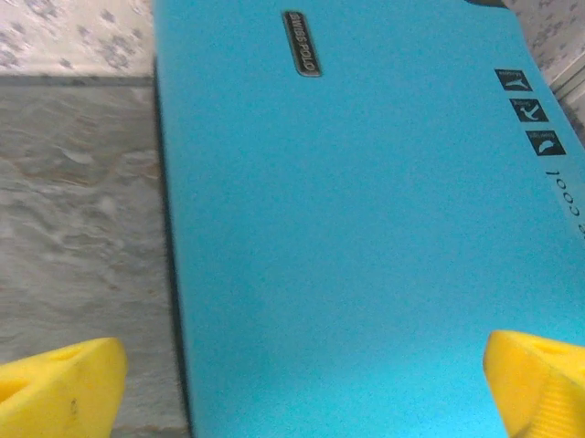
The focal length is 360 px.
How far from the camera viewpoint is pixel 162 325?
0.336m

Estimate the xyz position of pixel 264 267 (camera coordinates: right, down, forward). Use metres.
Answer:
(-0.014, 0.021, 0.156)

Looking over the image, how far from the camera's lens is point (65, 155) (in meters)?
0.387

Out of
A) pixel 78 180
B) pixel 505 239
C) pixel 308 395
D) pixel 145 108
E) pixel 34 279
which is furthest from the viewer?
pixel 145 108

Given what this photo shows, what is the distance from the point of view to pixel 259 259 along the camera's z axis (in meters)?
0.157

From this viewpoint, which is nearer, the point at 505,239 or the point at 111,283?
the point at 505,239

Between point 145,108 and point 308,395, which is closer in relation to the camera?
point 308,395

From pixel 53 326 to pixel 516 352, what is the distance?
36.0 cm

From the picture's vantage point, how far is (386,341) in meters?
0.151

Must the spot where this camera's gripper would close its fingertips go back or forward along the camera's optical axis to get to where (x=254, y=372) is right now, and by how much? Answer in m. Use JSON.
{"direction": "forward", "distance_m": 0.044}

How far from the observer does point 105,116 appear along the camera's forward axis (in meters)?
0.421

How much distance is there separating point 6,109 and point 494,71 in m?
0.487

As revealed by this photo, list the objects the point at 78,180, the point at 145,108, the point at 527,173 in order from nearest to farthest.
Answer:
1. the point at 527,173
2. the point at 78,180
3. the point at 145,108

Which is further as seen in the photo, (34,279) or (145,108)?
(145,108)

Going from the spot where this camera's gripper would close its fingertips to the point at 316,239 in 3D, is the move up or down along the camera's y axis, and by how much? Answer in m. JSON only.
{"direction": "up", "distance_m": 0.026}

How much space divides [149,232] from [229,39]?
231 mm

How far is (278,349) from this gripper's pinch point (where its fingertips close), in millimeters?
52

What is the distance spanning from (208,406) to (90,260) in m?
0.275

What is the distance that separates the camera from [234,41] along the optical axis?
0.694 ft

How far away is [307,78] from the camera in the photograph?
0.213 m

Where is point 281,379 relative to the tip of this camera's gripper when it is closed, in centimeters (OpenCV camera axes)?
(-0.7, 2.7, 4.5)

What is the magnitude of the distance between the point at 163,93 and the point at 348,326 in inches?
5.86

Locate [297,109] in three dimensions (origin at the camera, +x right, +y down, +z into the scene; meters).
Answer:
(0.000, -0.062, 0.201)

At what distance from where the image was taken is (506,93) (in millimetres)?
254

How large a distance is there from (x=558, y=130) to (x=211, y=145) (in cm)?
24.0

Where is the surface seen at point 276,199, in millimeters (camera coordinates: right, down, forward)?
(-10, -10, 173)

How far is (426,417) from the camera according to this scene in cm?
14.2
